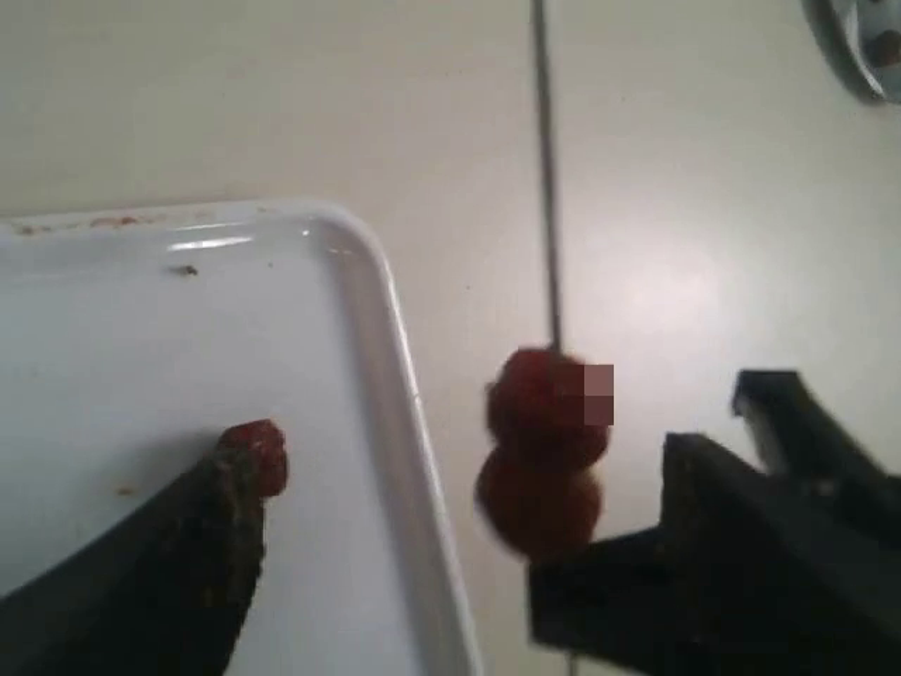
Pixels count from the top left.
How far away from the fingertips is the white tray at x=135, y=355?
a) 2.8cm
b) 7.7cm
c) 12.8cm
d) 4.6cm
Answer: c
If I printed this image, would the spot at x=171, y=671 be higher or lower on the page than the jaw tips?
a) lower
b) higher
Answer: a
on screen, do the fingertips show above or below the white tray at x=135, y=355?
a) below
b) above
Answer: a
